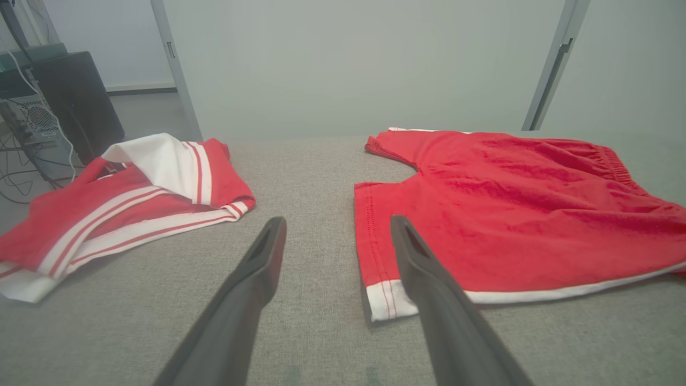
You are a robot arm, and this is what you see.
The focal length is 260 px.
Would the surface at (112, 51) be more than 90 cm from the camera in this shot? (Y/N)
Y
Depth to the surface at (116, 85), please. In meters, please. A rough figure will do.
2.03 m
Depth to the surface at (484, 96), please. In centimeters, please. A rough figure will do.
70 cm
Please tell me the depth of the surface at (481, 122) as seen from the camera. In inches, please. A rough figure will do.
29 in
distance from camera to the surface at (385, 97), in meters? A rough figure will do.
0.68 m
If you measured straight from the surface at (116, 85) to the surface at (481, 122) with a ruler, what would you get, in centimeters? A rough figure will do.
261 cm
